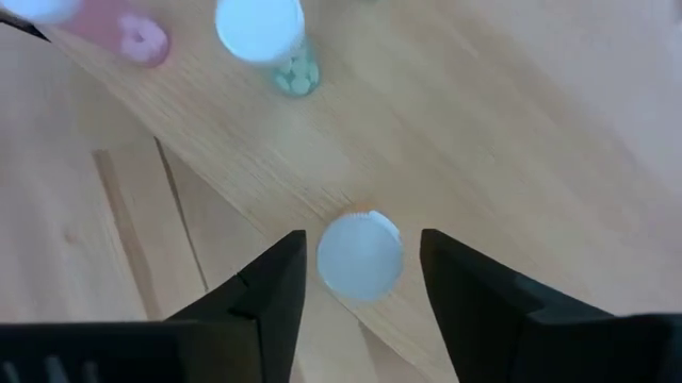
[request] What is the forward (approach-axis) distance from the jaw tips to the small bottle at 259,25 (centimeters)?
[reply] Roughly 1.7 cm.
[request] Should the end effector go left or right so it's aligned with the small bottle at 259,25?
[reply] Left.
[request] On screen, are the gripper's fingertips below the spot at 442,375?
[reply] No.
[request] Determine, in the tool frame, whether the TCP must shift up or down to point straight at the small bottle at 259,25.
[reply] Up.
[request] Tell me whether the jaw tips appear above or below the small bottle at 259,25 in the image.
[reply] Below.
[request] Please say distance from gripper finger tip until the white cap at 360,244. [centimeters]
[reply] Roughly 0.8 cm.
